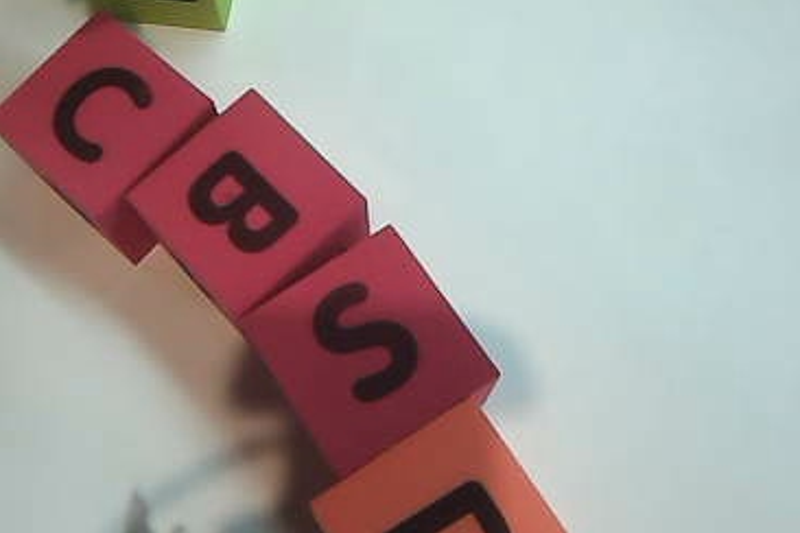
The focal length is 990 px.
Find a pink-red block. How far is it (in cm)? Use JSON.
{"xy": [103, 110], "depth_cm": 30.2}
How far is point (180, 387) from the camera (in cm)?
32.0
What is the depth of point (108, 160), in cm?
29.6
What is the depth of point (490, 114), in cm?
33.9
